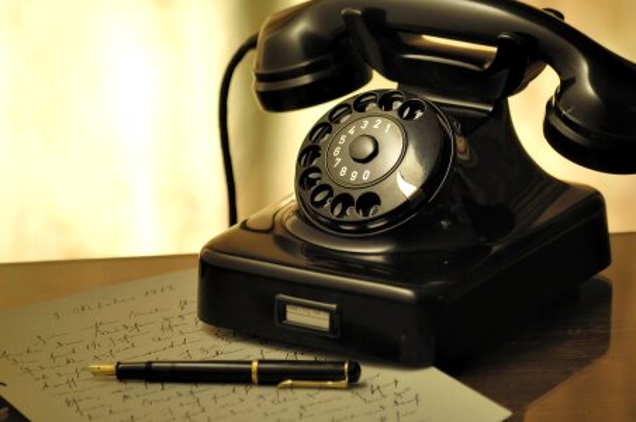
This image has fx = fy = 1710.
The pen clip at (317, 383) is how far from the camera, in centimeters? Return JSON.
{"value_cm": 87.7}
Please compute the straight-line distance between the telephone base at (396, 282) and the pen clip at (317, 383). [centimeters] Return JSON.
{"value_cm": 6.6}
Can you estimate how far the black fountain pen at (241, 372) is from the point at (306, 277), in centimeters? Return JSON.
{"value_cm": 6.3}
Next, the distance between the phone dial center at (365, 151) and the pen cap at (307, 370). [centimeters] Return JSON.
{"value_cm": 14.2}
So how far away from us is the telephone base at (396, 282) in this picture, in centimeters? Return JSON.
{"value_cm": 88.6}
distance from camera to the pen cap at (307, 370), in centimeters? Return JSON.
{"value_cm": 87.8}
